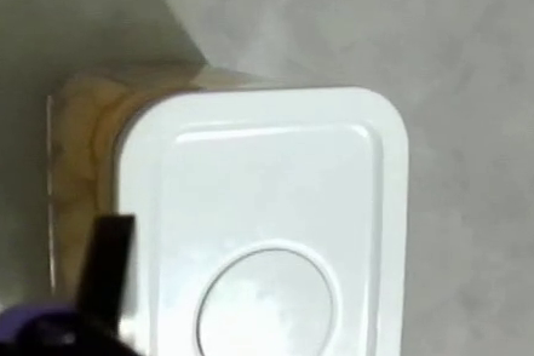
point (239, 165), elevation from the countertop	163 mm
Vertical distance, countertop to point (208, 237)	163 mm
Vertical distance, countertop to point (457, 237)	0 mm
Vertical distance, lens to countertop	424 mm
